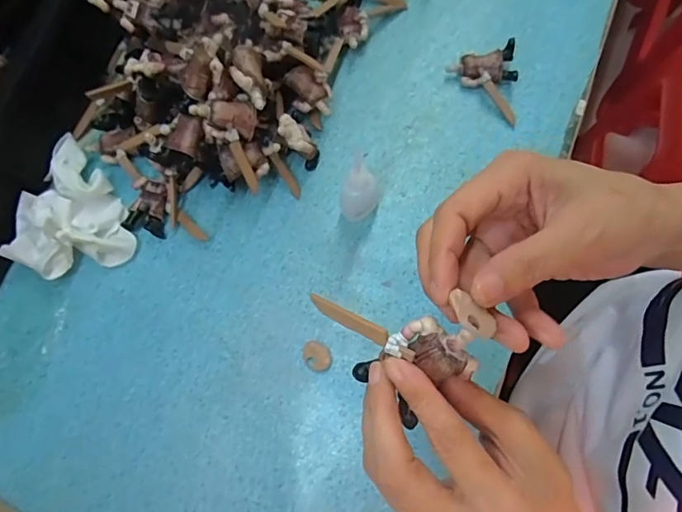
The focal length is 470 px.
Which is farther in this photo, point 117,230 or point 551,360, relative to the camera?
point 551,360

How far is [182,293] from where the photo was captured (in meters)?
0.395

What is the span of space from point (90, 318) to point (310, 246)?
192mm

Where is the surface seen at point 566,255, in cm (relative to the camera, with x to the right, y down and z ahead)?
(9.3, 0.0, 19.5)

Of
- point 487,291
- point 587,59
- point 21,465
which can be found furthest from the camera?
point 587,59

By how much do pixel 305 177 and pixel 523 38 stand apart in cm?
24.6

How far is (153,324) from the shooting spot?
1.277ft

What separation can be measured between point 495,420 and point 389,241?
20.5 centimetres

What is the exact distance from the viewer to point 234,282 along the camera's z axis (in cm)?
39.6

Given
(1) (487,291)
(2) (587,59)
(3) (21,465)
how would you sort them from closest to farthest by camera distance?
(1) (487,291)
(3) (21,465)
(2) (587,59)

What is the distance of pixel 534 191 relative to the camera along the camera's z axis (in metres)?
0.208

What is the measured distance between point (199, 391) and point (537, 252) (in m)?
0.283

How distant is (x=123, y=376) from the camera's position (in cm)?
38.1

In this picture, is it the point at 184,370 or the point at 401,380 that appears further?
the point at 184,370

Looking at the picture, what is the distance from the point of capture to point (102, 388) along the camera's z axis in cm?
38.0

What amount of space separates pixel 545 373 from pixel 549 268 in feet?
0.978

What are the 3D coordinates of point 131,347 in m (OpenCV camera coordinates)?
(-0.170, 0.074, 0.386)

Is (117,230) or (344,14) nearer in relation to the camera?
(117,230)

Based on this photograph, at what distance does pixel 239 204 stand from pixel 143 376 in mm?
162

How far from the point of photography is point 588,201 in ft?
0.655

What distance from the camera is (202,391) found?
373 millimetres

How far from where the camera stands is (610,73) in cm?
146.4

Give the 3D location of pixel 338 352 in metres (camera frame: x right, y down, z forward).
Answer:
(-0.002, 0.076, 0.374)
